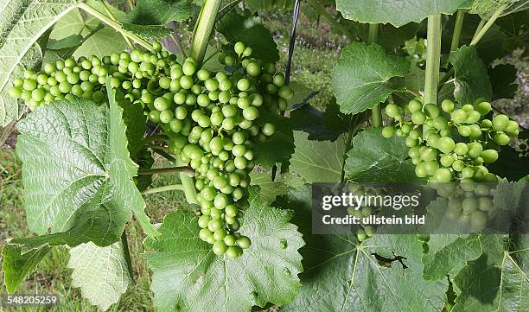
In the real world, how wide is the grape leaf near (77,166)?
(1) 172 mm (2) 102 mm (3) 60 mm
(2)
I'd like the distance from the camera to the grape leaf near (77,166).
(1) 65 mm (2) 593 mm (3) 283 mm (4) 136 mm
(2)
